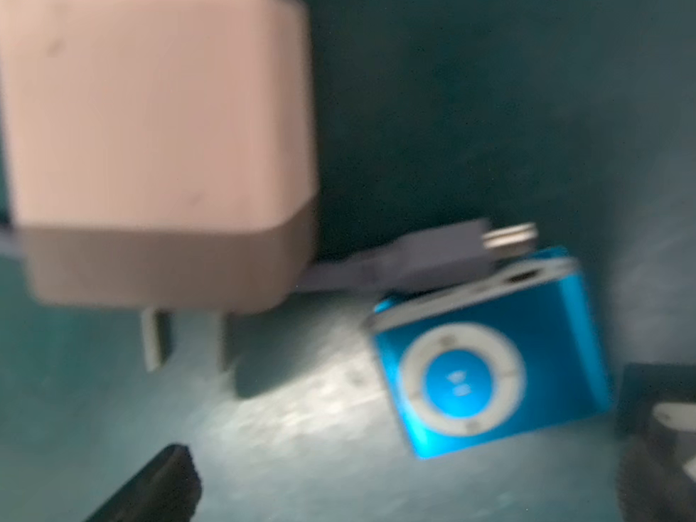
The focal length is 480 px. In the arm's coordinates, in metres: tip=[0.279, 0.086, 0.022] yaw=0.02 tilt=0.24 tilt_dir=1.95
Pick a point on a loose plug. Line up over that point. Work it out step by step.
Loose plug: pixel (442, 260)
Where the gripper would land: (411, 428)
Error right in the image ≈ 0.006 m
Error up in the image ≈ 0.040 m
Image right, in the arm's axes = (cos(yaw), sin(yaw)) = (cos(0.02), sin(0.02)) = (1.000, 0.020)
Image up, in the arm's axes = (-sin(yaw), cos(yaw)) = (-0.020, 1.000)
Move = error right × image right + error up × image up = 0.006 × (1.000, 0.020) + 0.040 × (-0.020, 1.000) = (0.005, 0.040) m
Target = tip + move = (0.279, 0.086) + (0.005, 0.040) = (0.284, 0.126) m
Length of the move = √(0.005² + 0.040²) = 0.040 m
Lined up to begin with (within 0.02 m)? 0.040 ≥ 0.02, so no
